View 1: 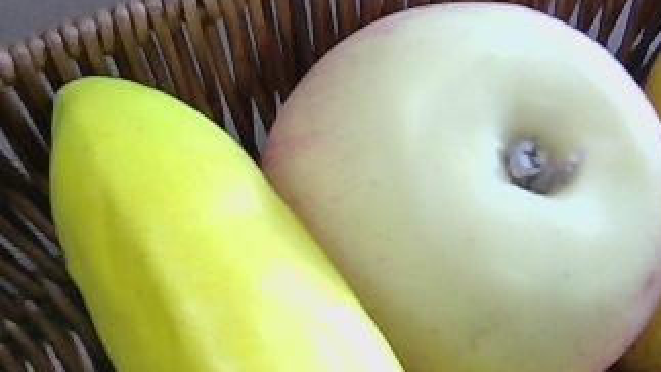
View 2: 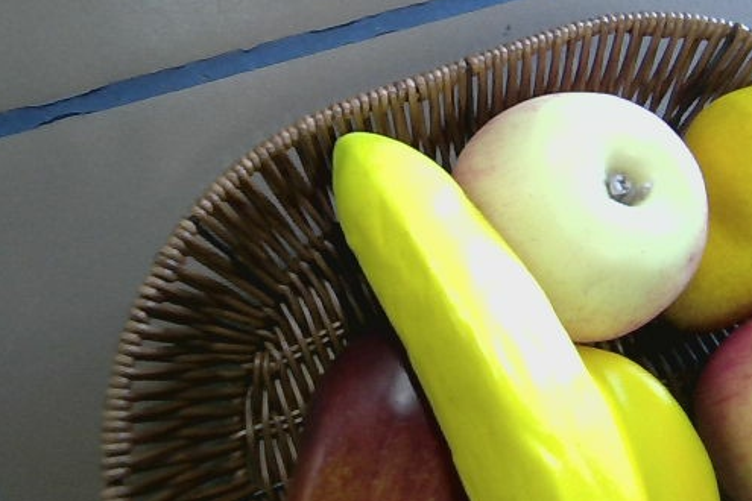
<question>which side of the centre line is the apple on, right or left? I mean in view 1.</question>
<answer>Right.</answer>
